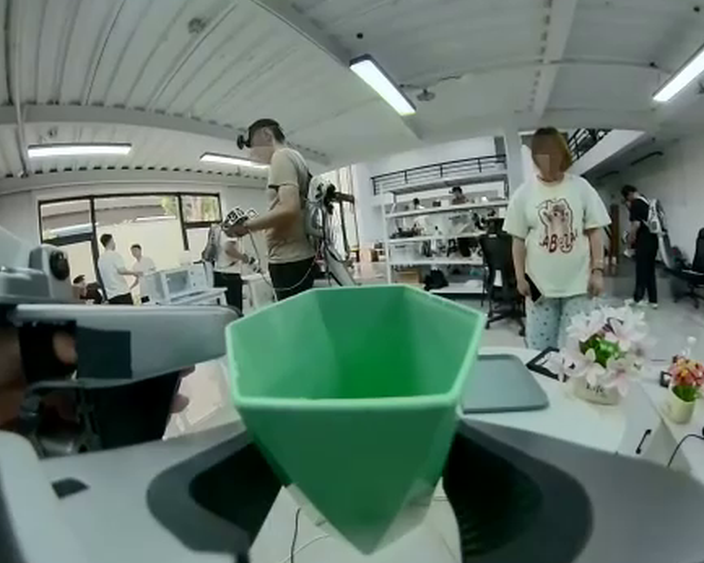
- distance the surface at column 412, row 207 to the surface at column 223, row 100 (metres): 3.12
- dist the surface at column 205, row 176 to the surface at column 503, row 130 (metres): 5.54
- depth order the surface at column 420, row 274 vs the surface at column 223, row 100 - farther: surface at column 420, row 274
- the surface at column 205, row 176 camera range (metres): 4.50
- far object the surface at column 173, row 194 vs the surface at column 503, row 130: surface at column 173, row 194
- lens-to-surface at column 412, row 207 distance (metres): 4.01
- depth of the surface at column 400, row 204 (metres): 4.08
